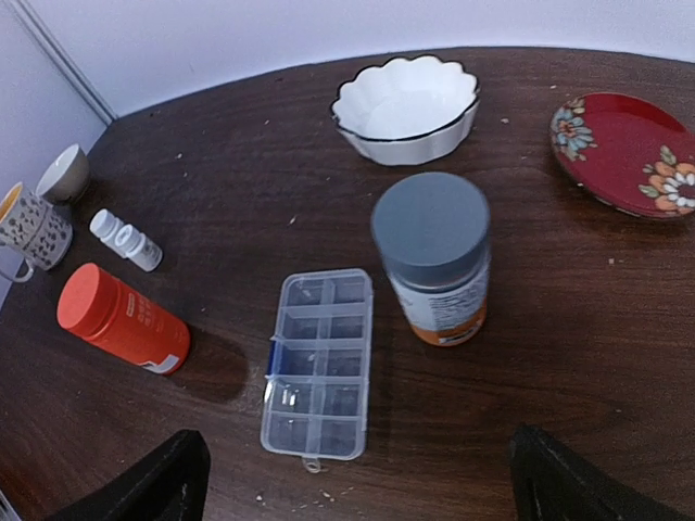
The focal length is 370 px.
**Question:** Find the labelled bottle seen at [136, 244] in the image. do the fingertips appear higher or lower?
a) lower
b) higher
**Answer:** a

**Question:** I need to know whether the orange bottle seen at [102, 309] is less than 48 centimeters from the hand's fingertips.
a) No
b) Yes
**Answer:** b

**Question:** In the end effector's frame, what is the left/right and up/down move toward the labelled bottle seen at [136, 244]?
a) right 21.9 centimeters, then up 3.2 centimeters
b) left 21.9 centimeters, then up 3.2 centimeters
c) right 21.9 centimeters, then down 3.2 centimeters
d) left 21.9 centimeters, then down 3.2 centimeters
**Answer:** d

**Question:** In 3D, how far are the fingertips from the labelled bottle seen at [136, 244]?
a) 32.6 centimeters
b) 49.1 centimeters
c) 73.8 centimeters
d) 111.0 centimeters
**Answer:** a

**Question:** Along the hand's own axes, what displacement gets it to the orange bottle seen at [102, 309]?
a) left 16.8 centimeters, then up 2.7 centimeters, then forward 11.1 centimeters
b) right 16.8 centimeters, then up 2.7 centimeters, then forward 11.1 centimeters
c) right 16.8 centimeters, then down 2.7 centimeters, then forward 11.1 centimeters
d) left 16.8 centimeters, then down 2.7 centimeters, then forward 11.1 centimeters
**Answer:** d

